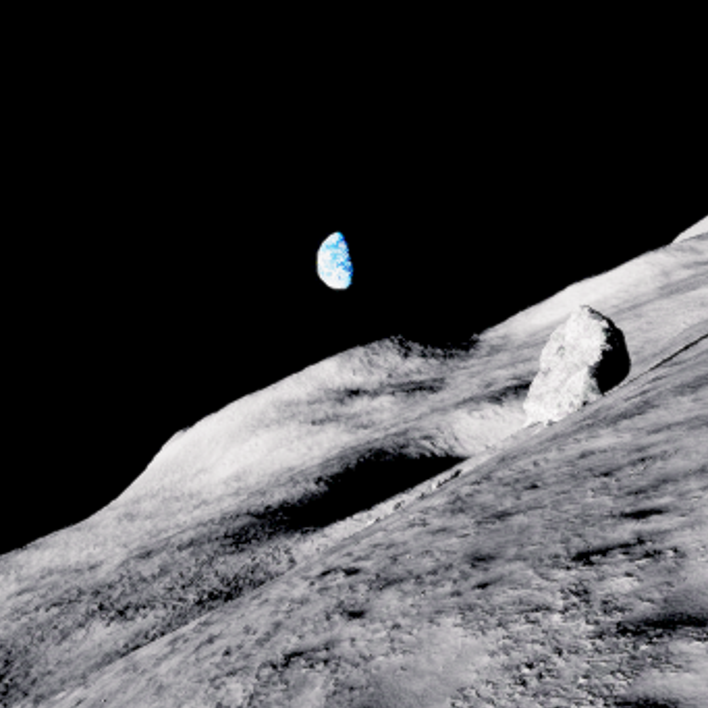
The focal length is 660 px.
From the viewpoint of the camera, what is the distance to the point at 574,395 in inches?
1476

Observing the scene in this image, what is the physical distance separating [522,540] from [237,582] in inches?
2801

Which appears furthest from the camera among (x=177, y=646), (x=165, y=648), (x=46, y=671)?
(x=46, y=671)

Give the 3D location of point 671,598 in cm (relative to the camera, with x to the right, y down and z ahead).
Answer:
(253, 199, 523)

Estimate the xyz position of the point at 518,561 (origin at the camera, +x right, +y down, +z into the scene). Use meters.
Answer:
(2.03, 2.62, 8.12)

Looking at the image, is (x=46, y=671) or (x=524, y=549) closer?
(x=524, y=549)

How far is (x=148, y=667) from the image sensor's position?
596 inches

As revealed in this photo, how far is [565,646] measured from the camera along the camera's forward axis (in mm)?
5267

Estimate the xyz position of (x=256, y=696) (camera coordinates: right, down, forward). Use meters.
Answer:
(-1.17, 4.13, 7.64)

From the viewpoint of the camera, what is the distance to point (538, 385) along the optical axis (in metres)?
41.4

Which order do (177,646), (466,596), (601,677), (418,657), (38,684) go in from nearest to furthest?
(601,677) < (418,657) < (466,596) < (177,646) < (38,684)

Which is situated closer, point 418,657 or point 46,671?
point 418,657

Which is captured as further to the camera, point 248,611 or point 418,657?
point 248,611

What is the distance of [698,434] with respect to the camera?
10446mm

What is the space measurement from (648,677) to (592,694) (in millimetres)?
386

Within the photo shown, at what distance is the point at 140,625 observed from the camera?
233 ft

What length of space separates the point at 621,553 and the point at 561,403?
32.5 meters

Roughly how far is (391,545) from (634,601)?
29.6 ft

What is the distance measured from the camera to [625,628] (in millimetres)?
5107

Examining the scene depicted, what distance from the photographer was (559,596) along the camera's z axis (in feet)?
20.8

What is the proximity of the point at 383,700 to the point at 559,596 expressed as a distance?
6.44 feet

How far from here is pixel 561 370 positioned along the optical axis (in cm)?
4037

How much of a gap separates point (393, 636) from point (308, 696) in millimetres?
1201
